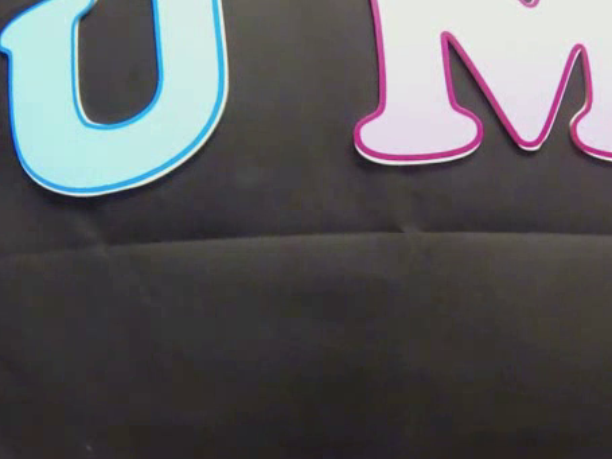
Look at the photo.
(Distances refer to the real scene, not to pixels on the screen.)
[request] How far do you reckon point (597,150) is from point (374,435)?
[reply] It comes to 42.0cm.
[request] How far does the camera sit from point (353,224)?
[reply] Approximately 40.1cm.
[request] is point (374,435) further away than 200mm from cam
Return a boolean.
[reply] True
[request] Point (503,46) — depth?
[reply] I'd estimate 35.2cm.
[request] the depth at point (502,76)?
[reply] It's 35.8cm away.
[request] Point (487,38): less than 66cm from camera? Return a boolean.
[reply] True
